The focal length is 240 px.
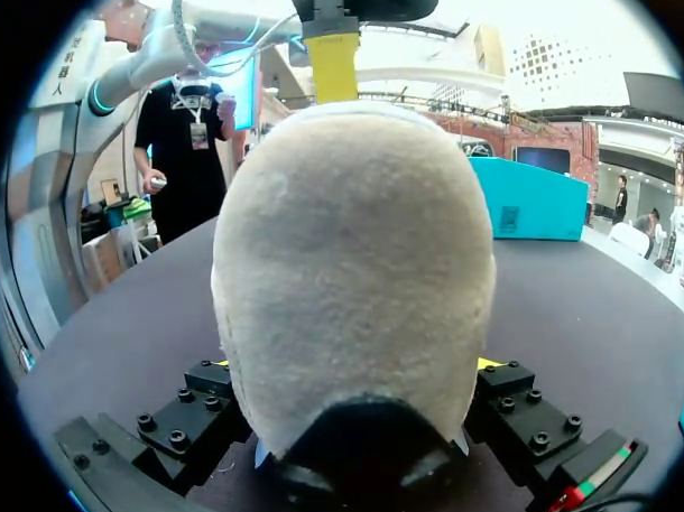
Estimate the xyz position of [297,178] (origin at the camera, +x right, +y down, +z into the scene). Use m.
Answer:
(-0.009, -0.016, 0.047)

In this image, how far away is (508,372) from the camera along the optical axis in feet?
0.204

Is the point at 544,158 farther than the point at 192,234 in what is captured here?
Yes

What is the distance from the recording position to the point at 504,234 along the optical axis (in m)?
0.340

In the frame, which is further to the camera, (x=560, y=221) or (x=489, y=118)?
(x=489, y=118)

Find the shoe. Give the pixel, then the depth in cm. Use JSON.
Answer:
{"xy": [356, 272], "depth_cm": 4.6}

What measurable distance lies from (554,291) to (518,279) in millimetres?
49

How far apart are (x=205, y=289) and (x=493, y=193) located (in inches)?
17.22

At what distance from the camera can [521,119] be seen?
3.666 m

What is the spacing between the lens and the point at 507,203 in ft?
1.047

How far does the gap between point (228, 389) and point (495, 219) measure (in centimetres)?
41.7

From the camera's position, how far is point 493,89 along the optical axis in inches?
137.03

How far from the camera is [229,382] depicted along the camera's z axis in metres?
0.067

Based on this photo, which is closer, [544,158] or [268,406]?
[268,406]

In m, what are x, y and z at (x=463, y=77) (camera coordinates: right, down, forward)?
(2.471, -3.877, 3.456)

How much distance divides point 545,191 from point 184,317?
1.854 ft

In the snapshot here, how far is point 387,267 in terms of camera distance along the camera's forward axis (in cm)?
4.6

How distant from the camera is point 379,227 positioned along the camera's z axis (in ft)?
0.151
